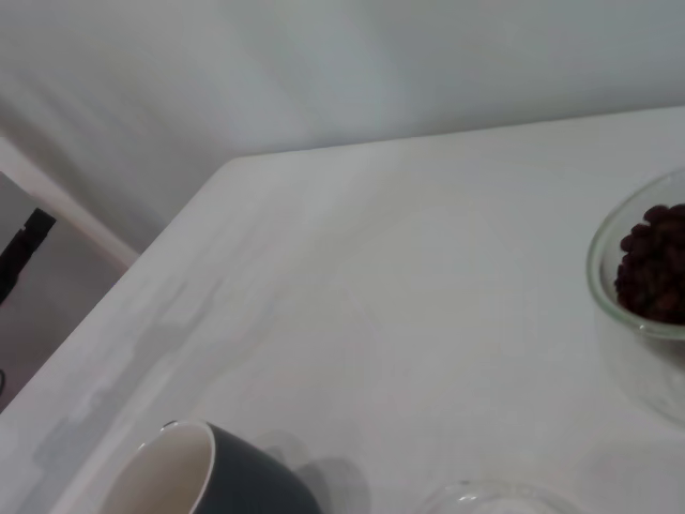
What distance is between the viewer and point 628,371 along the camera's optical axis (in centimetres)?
28.2

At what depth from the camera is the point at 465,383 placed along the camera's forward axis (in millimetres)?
334

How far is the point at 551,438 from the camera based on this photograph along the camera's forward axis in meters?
0.284

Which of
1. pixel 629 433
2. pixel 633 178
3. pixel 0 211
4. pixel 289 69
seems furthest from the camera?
pixel 0 211

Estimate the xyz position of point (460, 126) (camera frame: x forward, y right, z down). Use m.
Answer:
(0.539, 0.092, -0.109)

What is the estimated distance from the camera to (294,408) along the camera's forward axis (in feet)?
1.336

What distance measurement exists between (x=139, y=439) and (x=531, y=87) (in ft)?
1.286

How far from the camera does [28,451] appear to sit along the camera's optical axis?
24.09 inches

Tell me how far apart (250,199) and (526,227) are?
38.1cm

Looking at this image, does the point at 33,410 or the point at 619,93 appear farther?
the point at 33,410

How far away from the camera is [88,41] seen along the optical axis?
808mm

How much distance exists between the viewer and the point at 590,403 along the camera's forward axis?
0.283m

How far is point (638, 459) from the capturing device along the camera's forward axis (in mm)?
255

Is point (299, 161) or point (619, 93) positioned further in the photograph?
point (299, 161)

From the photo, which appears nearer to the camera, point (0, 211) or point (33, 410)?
point (33, 410)

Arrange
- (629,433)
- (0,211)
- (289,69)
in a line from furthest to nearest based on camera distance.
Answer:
(0,211)
(289,69)
(629,433)

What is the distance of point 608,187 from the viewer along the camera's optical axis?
0.368 meters

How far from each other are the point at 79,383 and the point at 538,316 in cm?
48.7

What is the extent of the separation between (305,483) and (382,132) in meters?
0.354

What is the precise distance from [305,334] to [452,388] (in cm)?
14.6

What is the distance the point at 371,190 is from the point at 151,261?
0.336m

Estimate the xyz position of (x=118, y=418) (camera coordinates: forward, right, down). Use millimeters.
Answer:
(545, -193, 133)

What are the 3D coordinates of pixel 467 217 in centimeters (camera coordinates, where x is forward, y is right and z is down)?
(43.1, 7.8, -2.7)
